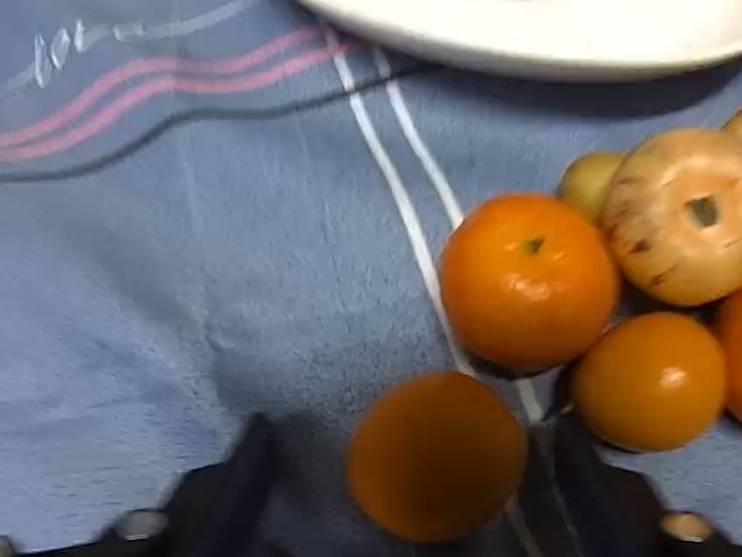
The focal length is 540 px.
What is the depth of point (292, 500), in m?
0.12
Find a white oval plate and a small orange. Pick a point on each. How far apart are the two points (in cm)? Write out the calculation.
White oval plate: pixel (674, 17), depth ~ 18.5 cm
Small orange: pixel (435, 466), depth ~ 10.2 cm
Offset across the image ~ 18.0 cm
Depth offset = 18.5 - 10.2 = 8.3 cm
Straight-line distance = sqrt(offset across the image**2 + depth offset**2) = sqrt(18.0**2 + 8.3**2) = 19.8 cm
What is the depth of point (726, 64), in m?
0.18
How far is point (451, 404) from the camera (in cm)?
10.8
